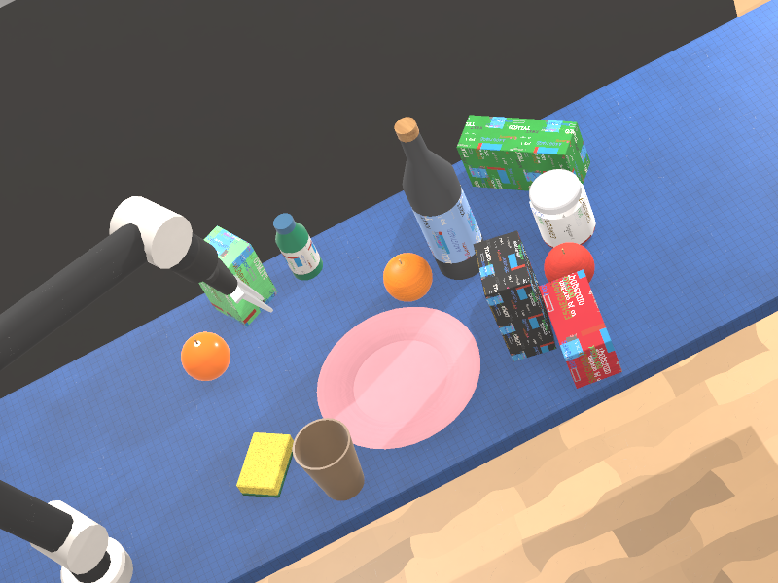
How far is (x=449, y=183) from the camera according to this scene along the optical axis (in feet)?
9.110

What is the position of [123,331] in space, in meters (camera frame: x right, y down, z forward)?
(-0.450, 0.069, 3.416)

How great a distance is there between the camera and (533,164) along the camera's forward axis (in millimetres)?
2920

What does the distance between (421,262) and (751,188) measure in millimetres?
481

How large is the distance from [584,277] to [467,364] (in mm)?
207

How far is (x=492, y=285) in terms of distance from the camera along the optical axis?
268.8 cm

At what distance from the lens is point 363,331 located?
289.6 centimetres

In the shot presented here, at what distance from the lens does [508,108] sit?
3387 millimetres

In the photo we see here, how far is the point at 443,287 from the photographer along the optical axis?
2918 mm

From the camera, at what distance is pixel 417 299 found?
2.902m

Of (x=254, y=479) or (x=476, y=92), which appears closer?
(x=254, y=479)

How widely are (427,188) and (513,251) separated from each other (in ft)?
0.507

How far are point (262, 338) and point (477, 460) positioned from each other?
1.356 feet

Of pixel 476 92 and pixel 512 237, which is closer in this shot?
pixel 512 237

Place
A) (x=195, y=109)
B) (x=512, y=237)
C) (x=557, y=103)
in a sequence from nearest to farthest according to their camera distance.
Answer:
1. (x=512, y=237)
2. (x=195, y=109)
3. (x=557, y=103)

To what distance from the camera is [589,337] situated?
269.3 cm

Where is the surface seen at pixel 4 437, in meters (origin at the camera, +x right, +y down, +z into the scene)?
(-0.573, 0.218, 2.995)
